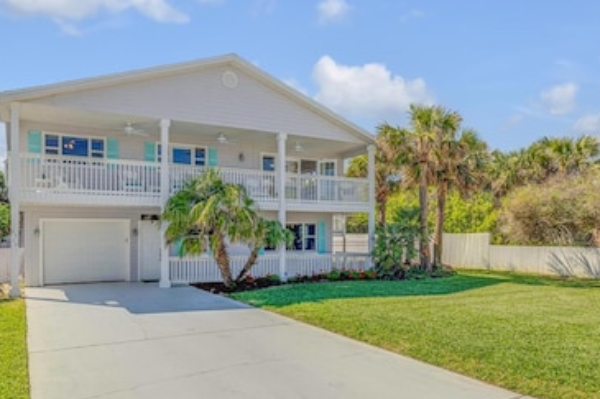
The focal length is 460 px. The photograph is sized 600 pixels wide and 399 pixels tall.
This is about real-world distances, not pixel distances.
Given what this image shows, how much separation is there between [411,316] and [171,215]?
698cm

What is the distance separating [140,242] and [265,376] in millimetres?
11516

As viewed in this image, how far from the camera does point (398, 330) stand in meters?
8.38

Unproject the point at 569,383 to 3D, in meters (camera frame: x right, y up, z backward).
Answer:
(3.29, -2.29, -5.78)

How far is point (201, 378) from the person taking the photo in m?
5.66

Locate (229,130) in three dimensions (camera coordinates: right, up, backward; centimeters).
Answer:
(-258, 239, -1633)

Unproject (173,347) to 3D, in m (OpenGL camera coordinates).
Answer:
(-2.08, -2.42, -7.09)

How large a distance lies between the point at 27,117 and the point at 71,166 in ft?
8.10

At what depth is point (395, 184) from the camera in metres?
25.3

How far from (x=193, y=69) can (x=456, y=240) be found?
1756 cm

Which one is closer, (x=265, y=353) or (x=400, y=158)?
(x=265, y=353)

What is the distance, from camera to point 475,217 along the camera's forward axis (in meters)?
27.7

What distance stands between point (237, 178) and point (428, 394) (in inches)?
451

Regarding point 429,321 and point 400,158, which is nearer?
point 429,321

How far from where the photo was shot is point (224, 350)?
698 centimetres

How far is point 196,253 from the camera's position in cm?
1301

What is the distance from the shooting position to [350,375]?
602 cm

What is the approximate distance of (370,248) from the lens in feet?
59.8

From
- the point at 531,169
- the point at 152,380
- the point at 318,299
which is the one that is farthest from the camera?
the point at 531,169

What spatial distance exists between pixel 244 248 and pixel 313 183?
367 centimetres

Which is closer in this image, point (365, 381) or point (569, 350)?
point (365, 381)

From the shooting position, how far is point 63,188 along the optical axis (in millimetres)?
12693

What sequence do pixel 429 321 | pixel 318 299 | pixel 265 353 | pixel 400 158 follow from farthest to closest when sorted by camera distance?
pixel 400 158
pixel 318 299
pixel 429 321
pixel 265 353
